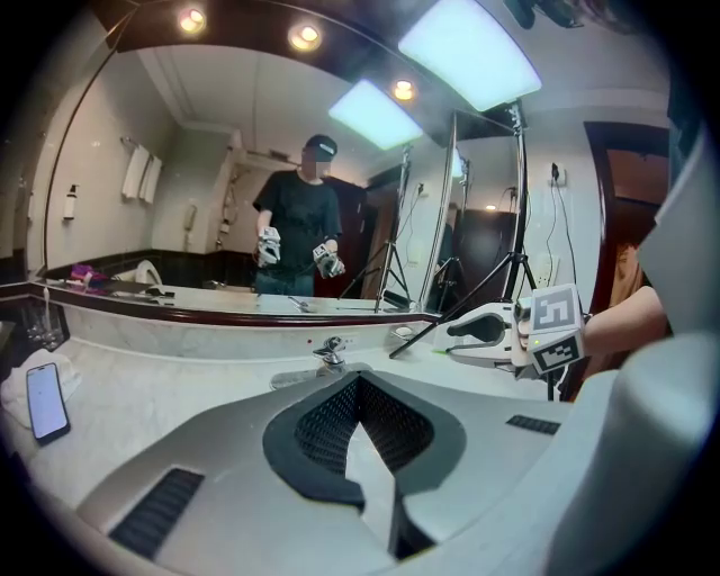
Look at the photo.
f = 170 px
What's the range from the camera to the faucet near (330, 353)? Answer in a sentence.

The faucet near (330, 353) sits 35.6 cm from the camera.

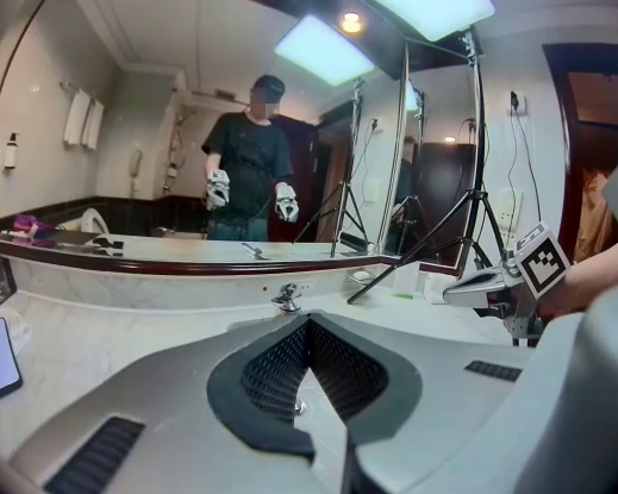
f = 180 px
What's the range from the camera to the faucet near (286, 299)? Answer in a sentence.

The faucet near (286, 299) sits 38.9 cm from the camera.

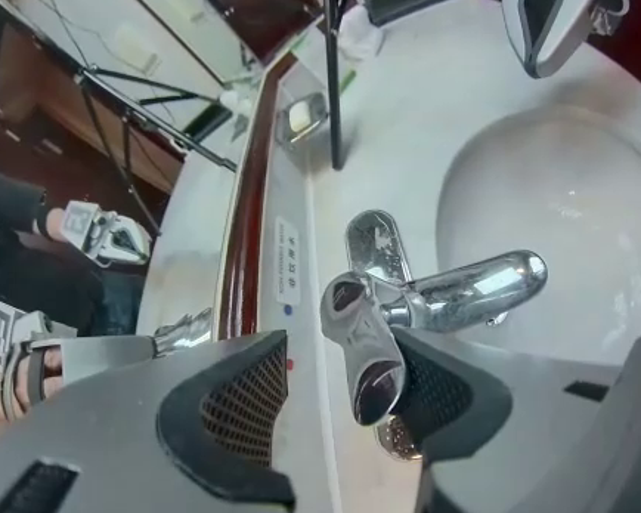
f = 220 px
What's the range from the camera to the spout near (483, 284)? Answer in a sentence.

The spout near (483, 284) sits 12.2 cm from the camera.

